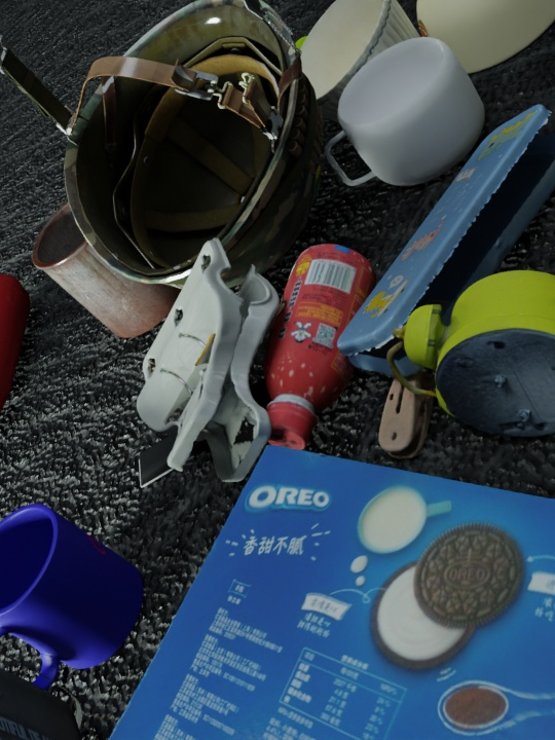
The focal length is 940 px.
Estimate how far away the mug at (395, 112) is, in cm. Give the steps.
Opposite edges: (337, 112), (484, 112)
Physical span parallel to the image plane ≈ 10.9 cm
Apparent span = 484 − 337 = 147 px
Distance = focal length × physical span ÷ apparent span = 940 × 10.9 ÷ 147 = 69.7 cm
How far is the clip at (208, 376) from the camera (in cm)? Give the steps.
Opposite edges: (204, 243), (188, 460)
Physical span parallel to the image plane ≈ 14.2 cm
Apparent span = √((204 − 188)² + (460 − 243)²) = 218 px
Distance = focal length × physical span ÷ apparent span = 940 × 14.2 ÷ 218 = 61.2 cm
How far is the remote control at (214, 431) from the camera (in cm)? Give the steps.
Opposite edges: (141, 486), (252, 395)
Physical span parallel to the image plane ≈ 10.3 cm
Apparent span = √((252 − 141)² + (486 − 395)²) = 144 px
Distance = focal length × physical span ÷ apparent span = 940 × 10.3 ÷ 144 = 67.2 cm
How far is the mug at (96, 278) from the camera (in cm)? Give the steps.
Opposite edges: (40, 230), (161, 323)
Physical span parallel to the image plane ≈ 13.4 cm
Apparent span = √((161 − 40)² + (323 − 230)²) = 153 px
Distance = focal length × physical span ÷ apparent span = 940 × 13.4 ÷ 153 = 82.3 cm
